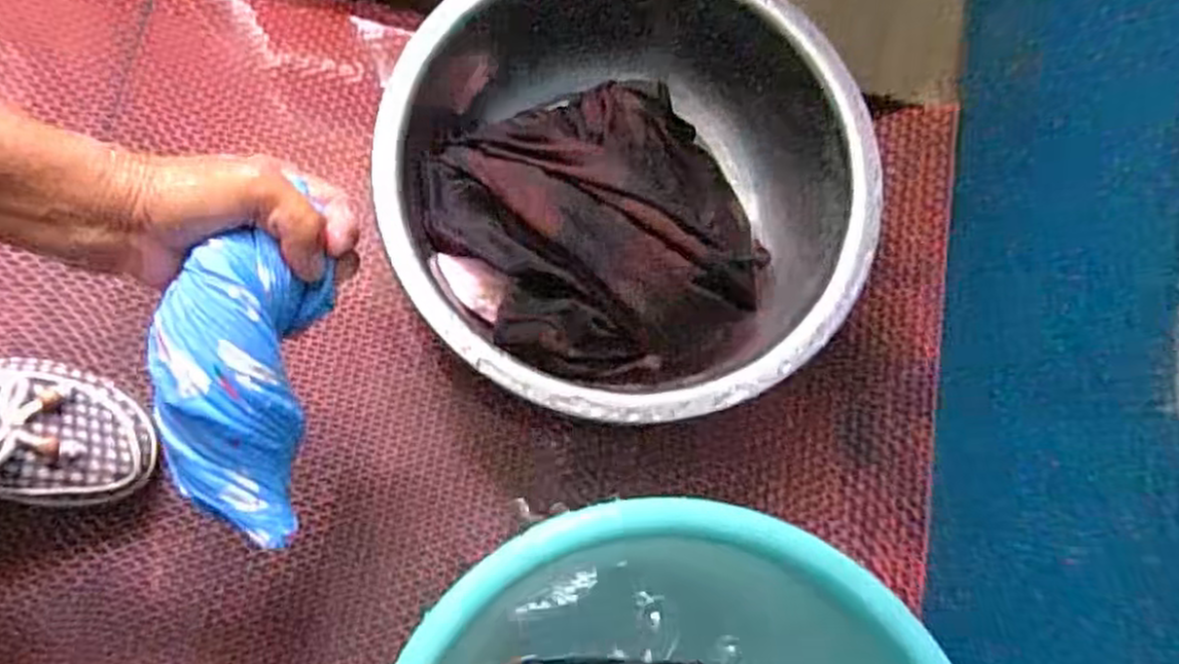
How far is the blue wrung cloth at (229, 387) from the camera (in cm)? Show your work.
Opposite edges: (260, 230), (212, 515)
True size ≈ 13.5 cm
Apparent size = √((260 - 212)² + (515 - 230)²) = 289 px
Focal length ≈ 750 px
Depth = focal length × true size / apparent size = 750 × 13.5 / 289 = 35.0 cm
